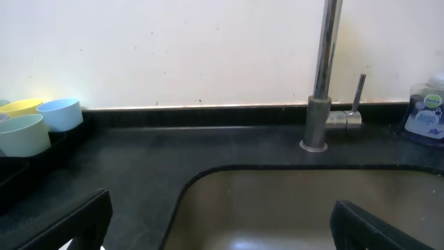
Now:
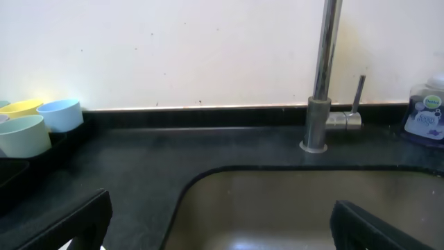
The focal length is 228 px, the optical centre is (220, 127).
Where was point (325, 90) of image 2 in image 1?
[325, 89]
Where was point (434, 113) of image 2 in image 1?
[435, 112]
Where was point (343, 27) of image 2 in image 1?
[344, 26]
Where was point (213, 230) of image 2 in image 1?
[213, 230]
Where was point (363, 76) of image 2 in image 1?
[363, 75]
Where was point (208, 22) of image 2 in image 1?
[208, 21]
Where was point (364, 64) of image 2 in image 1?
[364, 63]
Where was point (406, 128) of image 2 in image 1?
[406, 127]
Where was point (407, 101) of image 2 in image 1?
[407, 100]
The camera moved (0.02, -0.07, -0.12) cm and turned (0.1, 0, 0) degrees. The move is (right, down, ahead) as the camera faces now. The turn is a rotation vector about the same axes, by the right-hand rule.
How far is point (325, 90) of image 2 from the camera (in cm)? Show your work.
In image 1: (325, 89)
Lens distortion: small
Without the rotation = (325, 89) rotated by (-0.1, 0, 0) degrees = (325, 89)
Disparity in y = 89 − 90 = -1 px, too small to triangulate
Estimated depth ≈ 38.0 cm
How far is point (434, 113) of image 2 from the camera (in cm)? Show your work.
In image 1: (435, 112)
Lens distortion: small
Without the rotation = (435, 112) rotated by (-0.1, 0, 0) degrees = (435, 112)
Disparity in x = 435 − 434 = 1 px, too small to triangulate
Estimated depth ≈ 40.3 cm
